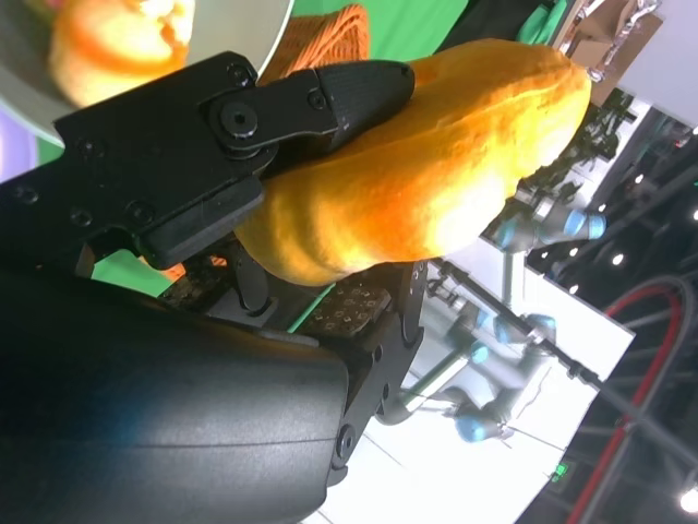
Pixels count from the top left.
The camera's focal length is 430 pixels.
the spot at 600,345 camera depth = 1.93 metres.
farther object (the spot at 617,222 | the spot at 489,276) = The spot at 617,222.
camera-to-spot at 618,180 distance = 5.44 metres.
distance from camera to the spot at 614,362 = 1.92 metres.
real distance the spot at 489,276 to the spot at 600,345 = 0.60 metres.
